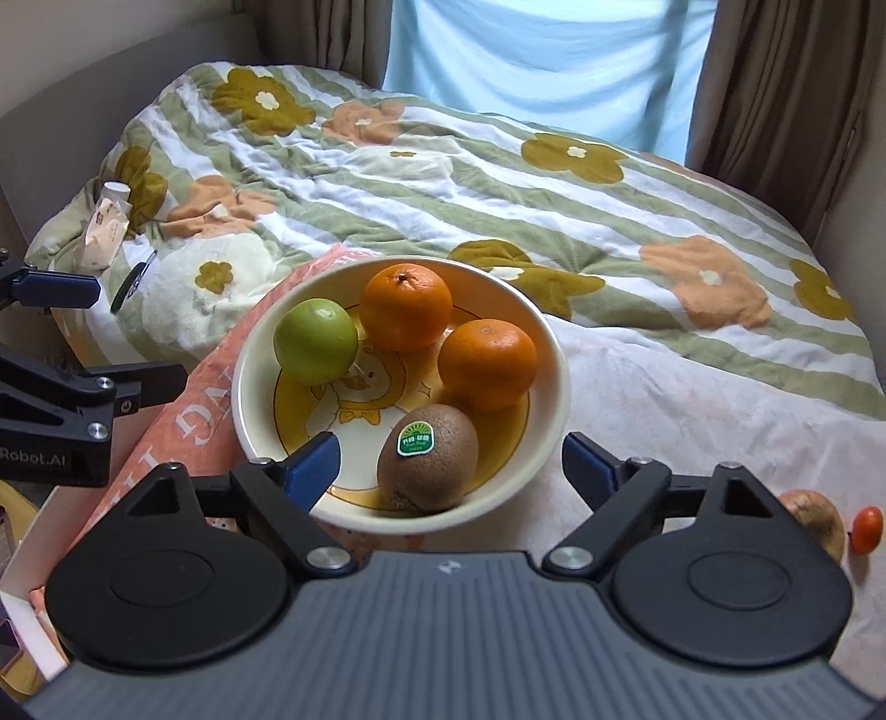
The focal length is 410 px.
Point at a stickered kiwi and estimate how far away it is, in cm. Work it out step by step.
Pixel: (429, 465)
Opposite edges: (387, 439), (471, 480)
Apparent size = √((471 − 387)² + (480 − 439)²) = 93 px
Real size ≈ 4.6 cm
Distance = focal length × real size / apparent size = 410 × 4.6 / 93 = 20.3 cm
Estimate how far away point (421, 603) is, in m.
0.05
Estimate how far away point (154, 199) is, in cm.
69.3
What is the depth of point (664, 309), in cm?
58.6
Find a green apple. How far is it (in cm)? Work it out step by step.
Pixel: (315, 341)
Opposite edges: (298, 304), (333, 380)
Apparent size = √((333 − 298)² + (380 − 304)²) = 84 px
Real size ≈ 5.1 cm
Distance = focal length × real size / apparent size = 410 × 5.1 / 84 = 24.9 cm
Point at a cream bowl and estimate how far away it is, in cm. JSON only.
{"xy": [554, 354], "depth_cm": 24.6}
